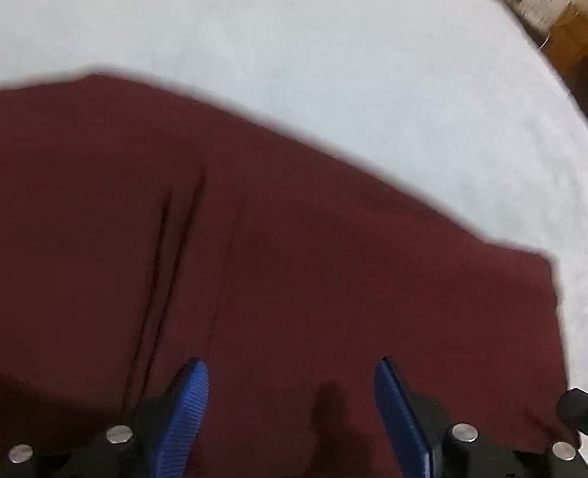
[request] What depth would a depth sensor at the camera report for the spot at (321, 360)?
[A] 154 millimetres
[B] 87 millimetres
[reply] [A] 154 millimetres
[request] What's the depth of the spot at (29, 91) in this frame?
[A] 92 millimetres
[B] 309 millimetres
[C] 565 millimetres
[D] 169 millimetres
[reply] [D] 169 millimetres
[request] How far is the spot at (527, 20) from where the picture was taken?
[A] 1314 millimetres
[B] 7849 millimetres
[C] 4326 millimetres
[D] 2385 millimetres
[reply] [A] 1314 millimetres
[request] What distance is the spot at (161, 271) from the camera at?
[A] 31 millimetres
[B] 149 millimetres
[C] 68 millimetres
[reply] [B] 149 millimetres
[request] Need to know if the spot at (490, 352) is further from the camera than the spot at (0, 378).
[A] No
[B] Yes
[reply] [B] Yes
